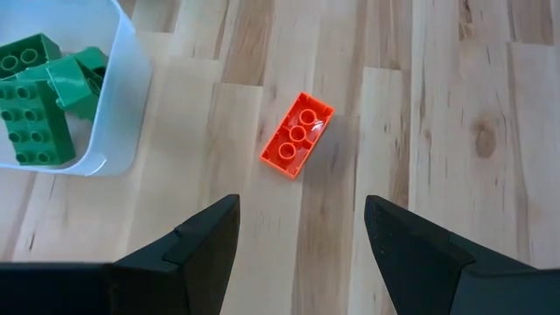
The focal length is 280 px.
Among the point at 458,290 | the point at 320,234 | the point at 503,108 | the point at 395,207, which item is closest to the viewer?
the point at 458,290

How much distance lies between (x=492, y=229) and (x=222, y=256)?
23.8cm

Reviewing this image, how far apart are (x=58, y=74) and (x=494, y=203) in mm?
336

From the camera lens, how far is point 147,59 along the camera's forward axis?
9.53 inches

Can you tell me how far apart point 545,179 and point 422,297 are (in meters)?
0.244

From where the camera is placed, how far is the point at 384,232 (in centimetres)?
9.2

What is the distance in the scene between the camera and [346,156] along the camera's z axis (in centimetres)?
23.8

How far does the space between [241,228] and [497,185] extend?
0.702ft

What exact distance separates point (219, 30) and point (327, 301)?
25.1 centimetres

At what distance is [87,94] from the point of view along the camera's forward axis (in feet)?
0.591

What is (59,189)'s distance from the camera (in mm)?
231

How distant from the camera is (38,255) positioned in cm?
22.1

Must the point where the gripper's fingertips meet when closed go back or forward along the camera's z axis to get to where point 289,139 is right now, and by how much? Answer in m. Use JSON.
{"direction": "forward", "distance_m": 0.112}

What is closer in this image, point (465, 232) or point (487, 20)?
point (465, 232)

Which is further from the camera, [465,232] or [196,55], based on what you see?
[196,55]

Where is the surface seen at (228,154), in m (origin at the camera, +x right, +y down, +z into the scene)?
(-0.045, -0.005, 0.238)

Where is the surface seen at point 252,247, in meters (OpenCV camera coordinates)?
(-0.023, 0.069, 0.224)

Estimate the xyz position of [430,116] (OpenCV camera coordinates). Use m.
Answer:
(0.129, -0.038, 0.245)

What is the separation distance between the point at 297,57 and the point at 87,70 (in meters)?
0.164

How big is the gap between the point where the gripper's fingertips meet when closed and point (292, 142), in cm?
11.4

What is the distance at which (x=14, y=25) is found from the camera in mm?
249

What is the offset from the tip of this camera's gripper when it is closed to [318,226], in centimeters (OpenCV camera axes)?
(1.9, 3.4, 11.7)

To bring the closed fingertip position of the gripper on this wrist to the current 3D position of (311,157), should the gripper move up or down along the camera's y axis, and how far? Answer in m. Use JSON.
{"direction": "up", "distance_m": 0.021}

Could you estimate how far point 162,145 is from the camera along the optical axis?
239 mm

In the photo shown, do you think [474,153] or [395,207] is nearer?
[395,207]

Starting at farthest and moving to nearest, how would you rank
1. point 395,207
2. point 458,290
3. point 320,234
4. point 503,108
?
point 503,108 → point 320,234 → point 395,207 → point 458,290

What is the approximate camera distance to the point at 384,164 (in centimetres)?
23.7
